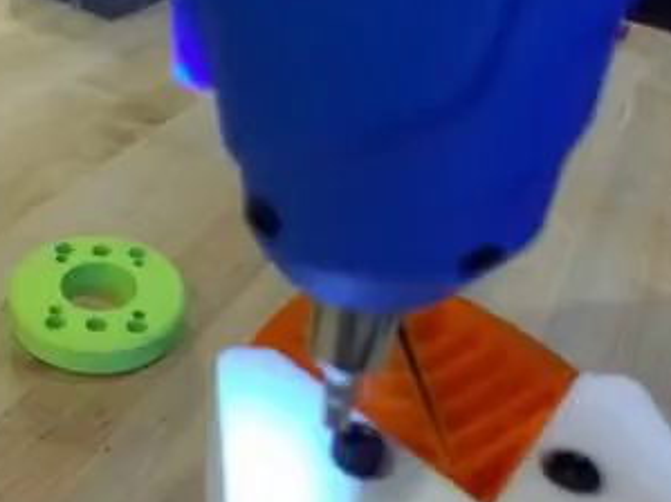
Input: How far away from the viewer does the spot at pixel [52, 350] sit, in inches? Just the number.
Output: 14.3
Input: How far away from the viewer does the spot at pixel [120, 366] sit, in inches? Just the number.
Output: 14.6
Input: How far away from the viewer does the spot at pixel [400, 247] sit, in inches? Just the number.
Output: 3.8
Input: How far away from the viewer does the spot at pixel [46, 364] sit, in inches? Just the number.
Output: 14.6
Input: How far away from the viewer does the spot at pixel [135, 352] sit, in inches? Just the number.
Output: 14.6
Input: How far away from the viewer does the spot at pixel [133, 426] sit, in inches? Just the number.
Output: 13.9
